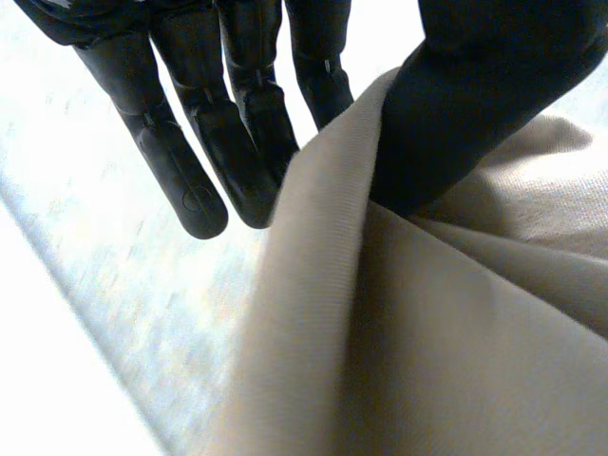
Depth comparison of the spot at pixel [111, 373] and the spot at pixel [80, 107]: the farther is the spot at pixel [80, 107].
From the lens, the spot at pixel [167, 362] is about 0.515 m away.
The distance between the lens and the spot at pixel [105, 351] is 0.516 m.
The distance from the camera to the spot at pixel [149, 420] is 0.495 m.
